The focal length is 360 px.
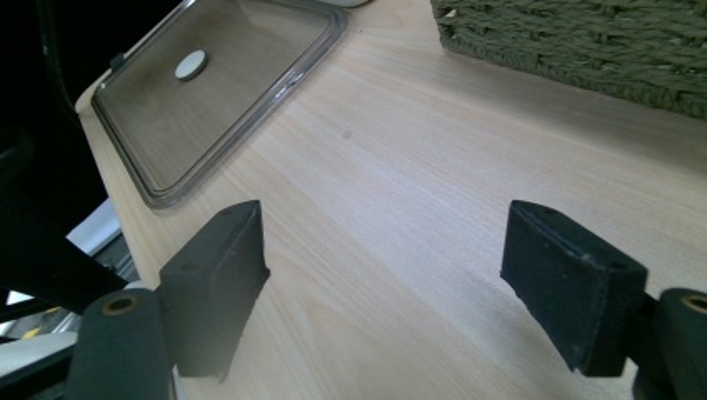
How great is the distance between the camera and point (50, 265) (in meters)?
0.407

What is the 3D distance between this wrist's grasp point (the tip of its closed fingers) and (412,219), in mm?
58

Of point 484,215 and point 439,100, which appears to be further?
point 439,100

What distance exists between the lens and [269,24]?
1.075ft

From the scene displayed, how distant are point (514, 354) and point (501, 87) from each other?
0.127 meters

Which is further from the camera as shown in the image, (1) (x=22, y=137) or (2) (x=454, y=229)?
(1) (x=22, y=137)

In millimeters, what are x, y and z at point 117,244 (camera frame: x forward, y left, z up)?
(1365, 893, -173)

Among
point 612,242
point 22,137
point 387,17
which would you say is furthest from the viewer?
point 22,137

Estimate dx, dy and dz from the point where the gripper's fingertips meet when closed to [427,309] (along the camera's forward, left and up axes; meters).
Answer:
(0.032, -0.021, -0.038)

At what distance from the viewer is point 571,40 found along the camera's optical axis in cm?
15.0

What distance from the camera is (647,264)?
4.75 inches

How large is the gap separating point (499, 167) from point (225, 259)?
13.0cm

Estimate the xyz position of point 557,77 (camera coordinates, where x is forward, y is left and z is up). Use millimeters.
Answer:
(168, -96, 57)

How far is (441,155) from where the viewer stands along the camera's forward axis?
17.8 centimetres

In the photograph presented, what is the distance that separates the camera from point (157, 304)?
65mm

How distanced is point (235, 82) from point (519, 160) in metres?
0.234

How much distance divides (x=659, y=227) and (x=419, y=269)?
3.37 inches

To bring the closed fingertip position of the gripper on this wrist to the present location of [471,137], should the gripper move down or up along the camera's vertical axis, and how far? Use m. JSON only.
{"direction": "up", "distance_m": 0.036}

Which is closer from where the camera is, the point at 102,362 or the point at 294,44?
the point at 102,362

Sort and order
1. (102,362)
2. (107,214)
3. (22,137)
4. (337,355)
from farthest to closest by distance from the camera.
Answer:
1. (107,214)
2. (22,137)
3. (337,355)
4. (102,362)

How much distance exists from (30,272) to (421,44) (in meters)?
0.467

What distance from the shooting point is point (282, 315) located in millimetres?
171

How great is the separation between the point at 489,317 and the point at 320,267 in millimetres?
79

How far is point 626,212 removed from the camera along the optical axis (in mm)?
131

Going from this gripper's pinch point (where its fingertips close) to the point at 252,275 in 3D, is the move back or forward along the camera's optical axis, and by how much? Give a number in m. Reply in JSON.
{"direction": "back", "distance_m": 0.021}

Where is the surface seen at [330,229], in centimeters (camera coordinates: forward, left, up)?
(18.4, 1.1, -1.6)

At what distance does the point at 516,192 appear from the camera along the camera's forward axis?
15.3 cm
